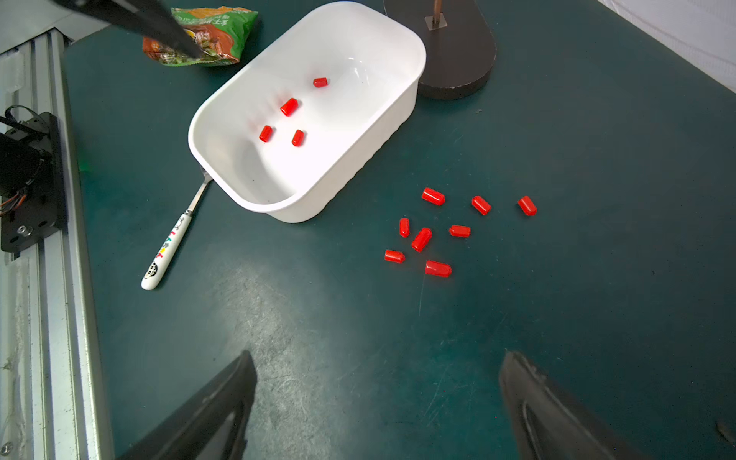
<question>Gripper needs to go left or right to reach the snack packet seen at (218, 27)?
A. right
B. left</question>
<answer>B</answer>
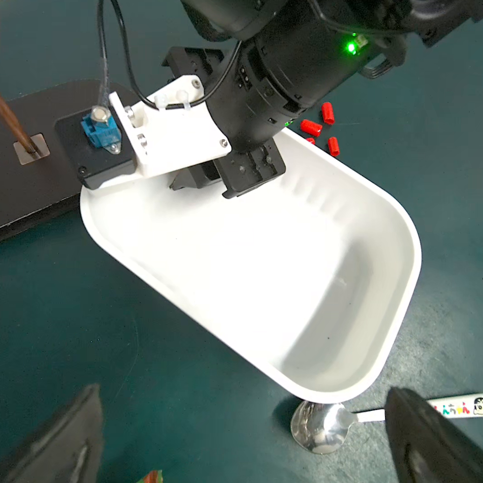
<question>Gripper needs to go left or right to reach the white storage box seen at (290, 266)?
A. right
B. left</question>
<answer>A</answer>
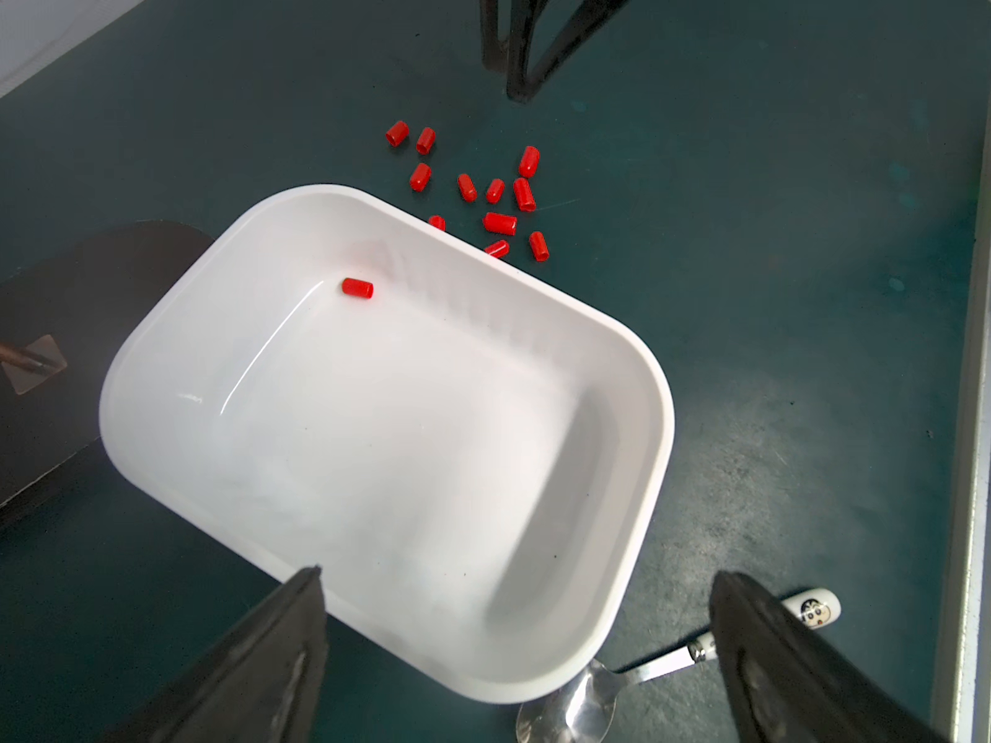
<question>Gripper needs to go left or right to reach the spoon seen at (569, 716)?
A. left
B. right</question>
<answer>B</answer>
